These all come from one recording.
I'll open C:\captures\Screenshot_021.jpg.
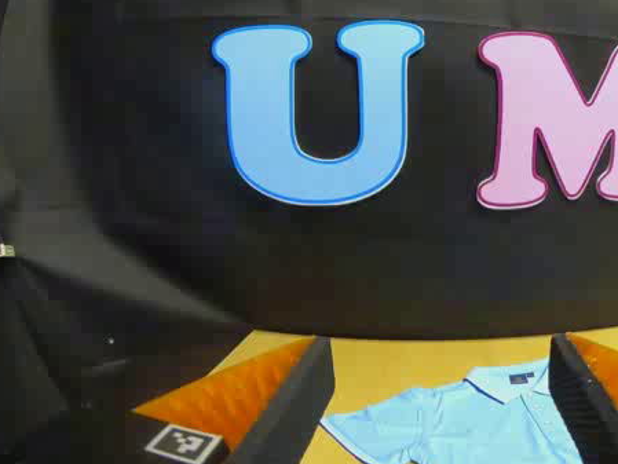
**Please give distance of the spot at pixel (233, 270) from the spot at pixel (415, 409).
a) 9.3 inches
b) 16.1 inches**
b)

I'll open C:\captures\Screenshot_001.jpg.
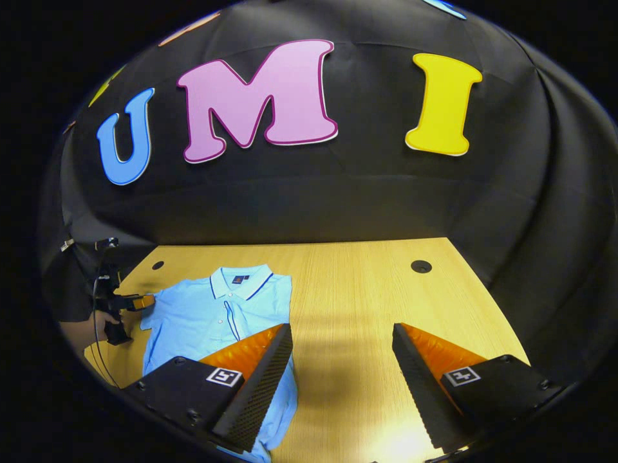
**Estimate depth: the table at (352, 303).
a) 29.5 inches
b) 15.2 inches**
b)

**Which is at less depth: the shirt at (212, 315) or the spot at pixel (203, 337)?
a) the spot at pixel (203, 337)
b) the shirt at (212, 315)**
a)

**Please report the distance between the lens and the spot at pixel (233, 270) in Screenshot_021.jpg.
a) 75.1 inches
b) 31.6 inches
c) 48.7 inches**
b)

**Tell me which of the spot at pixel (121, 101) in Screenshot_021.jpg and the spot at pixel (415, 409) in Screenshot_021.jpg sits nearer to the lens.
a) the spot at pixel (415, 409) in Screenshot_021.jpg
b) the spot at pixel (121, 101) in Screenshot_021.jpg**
a)

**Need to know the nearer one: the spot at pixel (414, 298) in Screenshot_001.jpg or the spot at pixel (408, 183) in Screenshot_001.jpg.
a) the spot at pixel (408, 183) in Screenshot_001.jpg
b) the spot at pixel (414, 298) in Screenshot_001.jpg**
b)

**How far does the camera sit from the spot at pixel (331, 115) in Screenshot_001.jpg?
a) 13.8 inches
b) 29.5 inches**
a)

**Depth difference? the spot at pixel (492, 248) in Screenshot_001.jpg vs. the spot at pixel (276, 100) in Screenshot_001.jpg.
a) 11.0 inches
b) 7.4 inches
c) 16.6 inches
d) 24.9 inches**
b)

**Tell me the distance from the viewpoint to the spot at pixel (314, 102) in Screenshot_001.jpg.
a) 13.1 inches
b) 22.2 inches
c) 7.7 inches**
a)

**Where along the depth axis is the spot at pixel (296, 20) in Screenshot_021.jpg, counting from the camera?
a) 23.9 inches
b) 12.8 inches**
a)

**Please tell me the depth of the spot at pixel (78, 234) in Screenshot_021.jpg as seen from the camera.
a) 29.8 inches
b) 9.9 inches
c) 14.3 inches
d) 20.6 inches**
a)

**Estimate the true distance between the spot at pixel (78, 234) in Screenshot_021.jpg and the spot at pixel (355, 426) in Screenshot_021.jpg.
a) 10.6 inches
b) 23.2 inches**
b)

